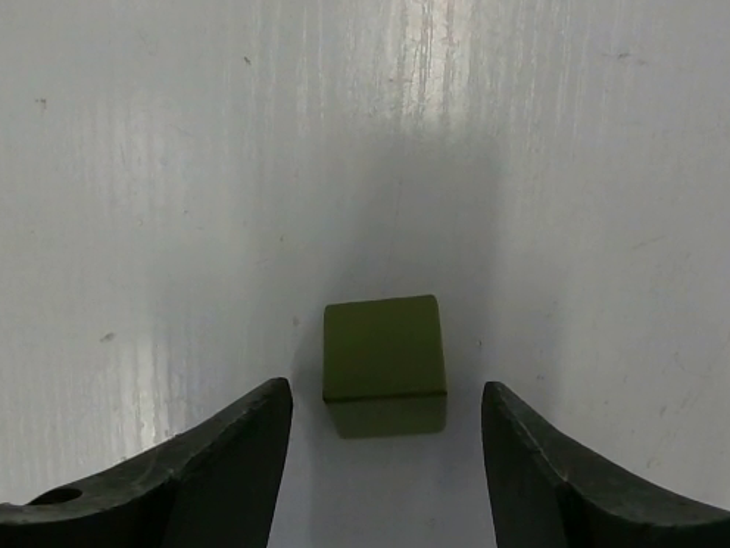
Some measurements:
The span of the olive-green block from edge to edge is 29 mm.
